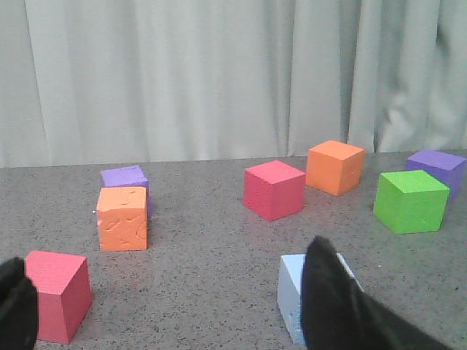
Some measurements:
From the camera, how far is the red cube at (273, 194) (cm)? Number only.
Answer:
60.3
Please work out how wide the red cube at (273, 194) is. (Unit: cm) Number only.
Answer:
8.3
